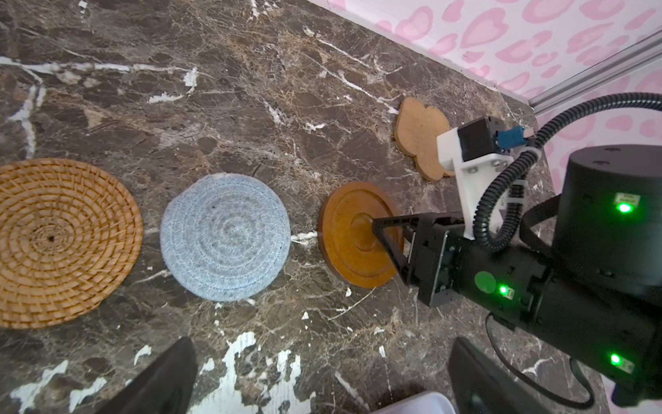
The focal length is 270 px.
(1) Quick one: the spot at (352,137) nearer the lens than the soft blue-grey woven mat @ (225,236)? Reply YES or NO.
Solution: NO
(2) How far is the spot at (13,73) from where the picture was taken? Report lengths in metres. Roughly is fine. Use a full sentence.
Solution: Measured from the camera, the spot at (13,73) is 0.18 m away.
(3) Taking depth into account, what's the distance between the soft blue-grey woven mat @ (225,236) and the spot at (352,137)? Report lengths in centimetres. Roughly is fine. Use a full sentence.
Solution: The soft blue-grey woven mat @ (225,236) and the spot at (352,137) are 19 cm apart.
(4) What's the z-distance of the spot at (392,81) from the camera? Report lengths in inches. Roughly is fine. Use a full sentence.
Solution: From where the picture was taken, the spot at (392,81) is about 15 in away.
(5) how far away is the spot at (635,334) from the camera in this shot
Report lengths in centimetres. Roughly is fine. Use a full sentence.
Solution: The spot at (635,334) lies at roughly 15 cm from the camera.
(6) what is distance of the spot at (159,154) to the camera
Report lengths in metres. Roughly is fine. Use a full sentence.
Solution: Seen from the camera, the spot at (159,154) lies at a depth of 0.22 m.
